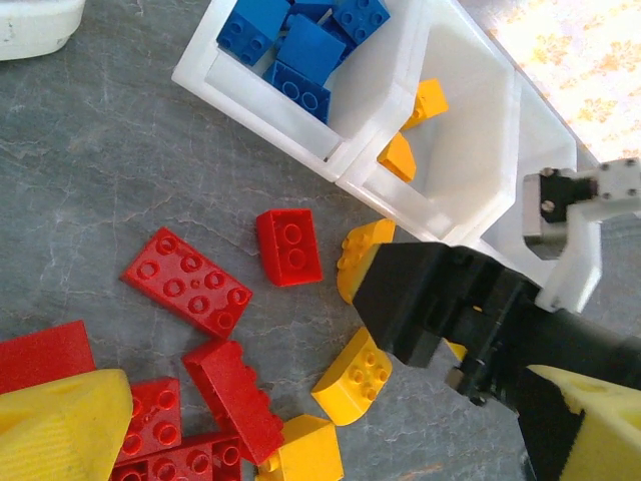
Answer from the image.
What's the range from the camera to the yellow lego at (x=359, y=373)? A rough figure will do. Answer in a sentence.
Along the camera's viewing axis, the yellow lego at (x=359, y=373) is 261 millimeters out.

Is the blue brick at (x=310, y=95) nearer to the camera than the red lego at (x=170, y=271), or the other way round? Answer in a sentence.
Comparing how far the red lego at (x=170, y=271) and the blue brick at (x=310, y=95) are from the camera, the nearer is the red lego.

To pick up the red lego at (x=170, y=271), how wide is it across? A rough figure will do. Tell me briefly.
Edge to edge, the red lego at (x=170, y=271) spans 33 millimeters.

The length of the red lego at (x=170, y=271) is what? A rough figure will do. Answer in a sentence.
The longest measurement of the red lego at (x=170, y=271) is around 63 millimeters.

